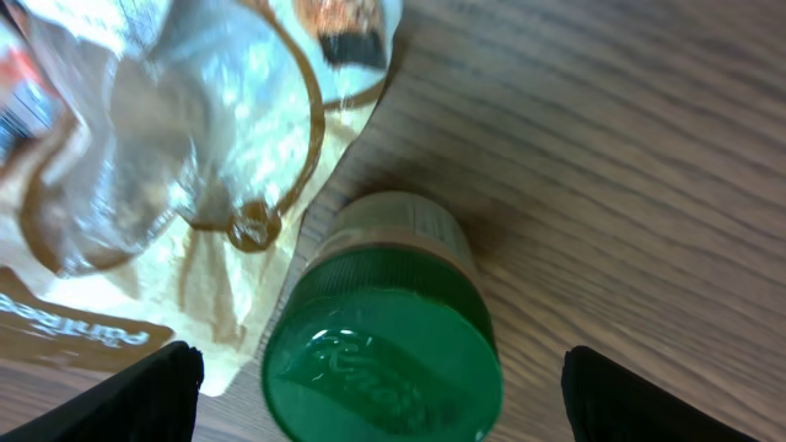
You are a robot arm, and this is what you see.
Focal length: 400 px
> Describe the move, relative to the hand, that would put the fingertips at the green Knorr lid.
Left: 0.1 cm, down: 0.4 cm and forward: 0.1 cm.
